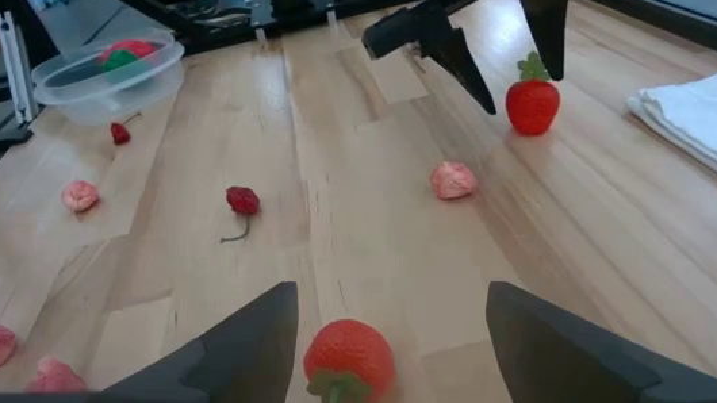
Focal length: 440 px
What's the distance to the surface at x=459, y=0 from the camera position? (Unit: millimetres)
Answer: 307 mm
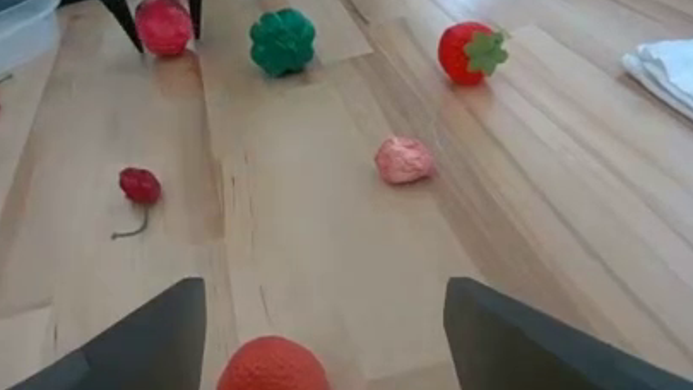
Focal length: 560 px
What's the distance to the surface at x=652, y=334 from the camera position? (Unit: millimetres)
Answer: 223 mm
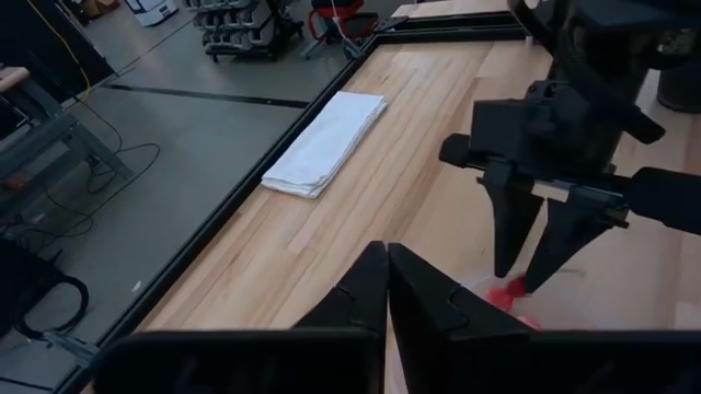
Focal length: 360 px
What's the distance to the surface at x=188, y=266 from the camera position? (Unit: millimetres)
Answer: 507 mm
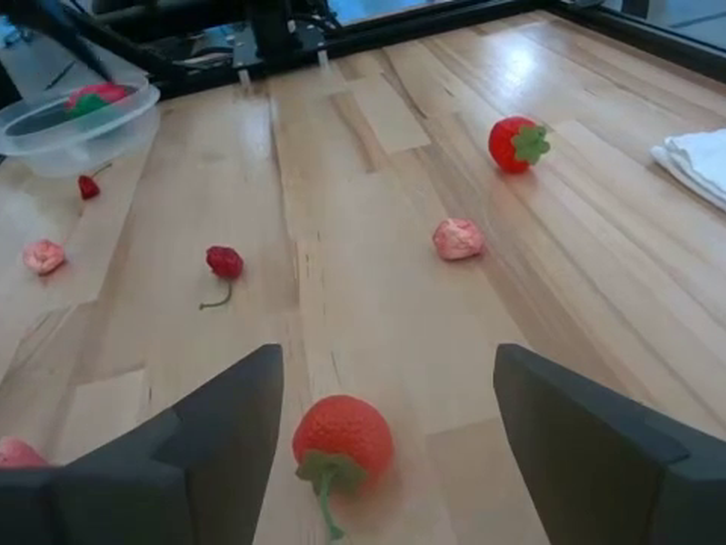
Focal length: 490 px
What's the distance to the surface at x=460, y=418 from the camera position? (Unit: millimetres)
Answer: 219 mm
